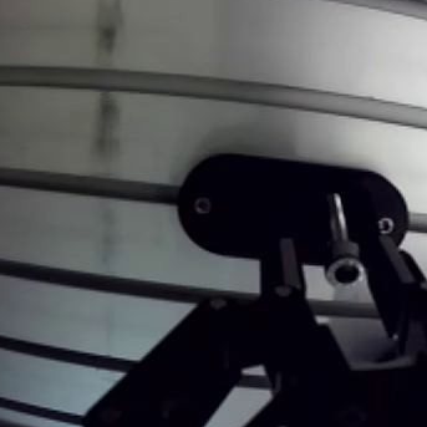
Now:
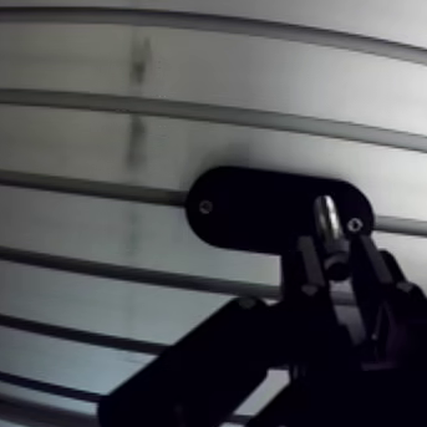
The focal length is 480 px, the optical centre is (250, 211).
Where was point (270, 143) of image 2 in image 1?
[277, 125]
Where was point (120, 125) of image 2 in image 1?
[87, 104]
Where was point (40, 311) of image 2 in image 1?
[7, 325]
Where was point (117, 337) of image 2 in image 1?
[96, 354]
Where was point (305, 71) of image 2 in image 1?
[316, 35]
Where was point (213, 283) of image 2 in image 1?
[204, 293]
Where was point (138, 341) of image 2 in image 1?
[117, 359]
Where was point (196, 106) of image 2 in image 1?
[180, 79]
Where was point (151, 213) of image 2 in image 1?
[128, 211]
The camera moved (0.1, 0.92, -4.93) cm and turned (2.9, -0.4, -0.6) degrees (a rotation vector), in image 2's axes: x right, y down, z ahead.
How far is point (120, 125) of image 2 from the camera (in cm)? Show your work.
Match in image 1: (87, 104)
Lens distortion: too large to triangulate
Depth by eye ~ 25.7 cm
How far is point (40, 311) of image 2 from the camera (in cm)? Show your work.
Match in image 1: (7, 325)
Lens distortion: too large to triangulate
Depth by eye ~ 28.7 cm
